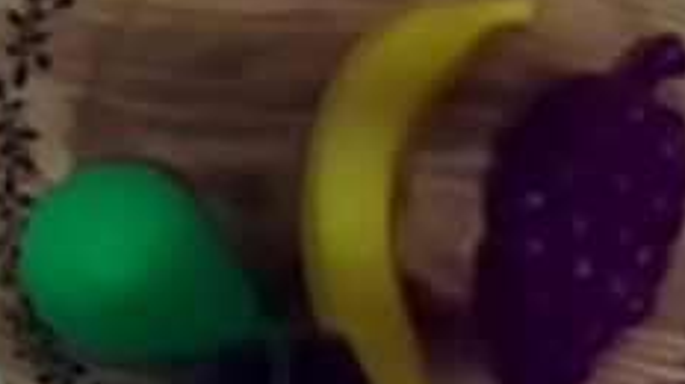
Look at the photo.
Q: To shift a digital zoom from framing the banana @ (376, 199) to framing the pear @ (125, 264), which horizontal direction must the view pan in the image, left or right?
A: left
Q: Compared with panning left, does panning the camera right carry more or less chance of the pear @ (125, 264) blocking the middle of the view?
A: less
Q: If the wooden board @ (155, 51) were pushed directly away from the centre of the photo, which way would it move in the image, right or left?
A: left
